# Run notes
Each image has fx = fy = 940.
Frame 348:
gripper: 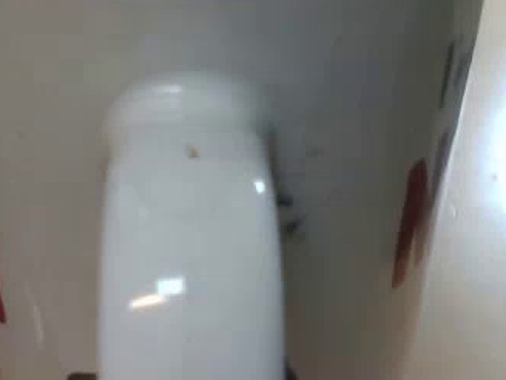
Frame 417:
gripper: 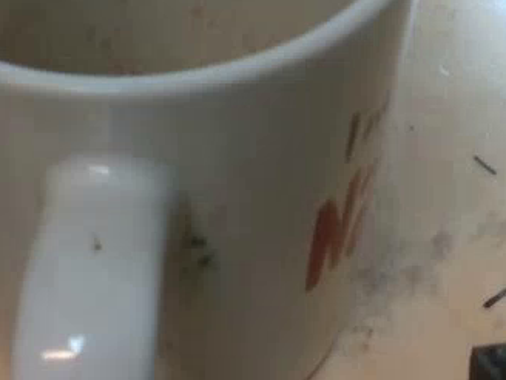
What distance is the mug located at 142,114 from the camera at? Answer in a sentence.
The distance between the lens and the mug located at 142,114 is 4.4 in.
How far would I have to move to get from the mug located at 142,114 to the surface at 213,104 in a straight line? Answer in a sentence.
Going straight from the mug located at 142,114 to the surface at 213,104 covers 0.3 in.
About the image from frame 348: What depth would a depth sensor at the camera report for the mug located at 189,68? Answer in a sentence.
The distance from the camera to the mug located at 189,68 is 4.1 in.
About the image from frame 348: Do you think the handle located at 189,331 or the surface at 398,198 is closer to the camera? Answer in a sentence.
Out of the handle located at 189,331 and the surface at 398,198, closest to the camera is the handle located at 189,331.
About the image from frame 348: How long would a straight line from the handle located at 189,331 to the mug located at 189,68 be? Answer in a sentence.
Taking depth into account, the handle located at 189,331 and the mug located at 189,68 are 1.3 in apart.
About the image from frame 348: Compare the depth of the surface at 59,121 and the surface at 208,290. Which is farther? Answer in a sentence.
As for the surface at 59,121 and the surface at 208,290, the farther away is the surface at 59,121.
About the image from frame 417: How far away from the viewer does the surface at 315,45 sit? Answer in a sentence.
Measured from the camera, the surface at 315,45 is 4.6 in away.
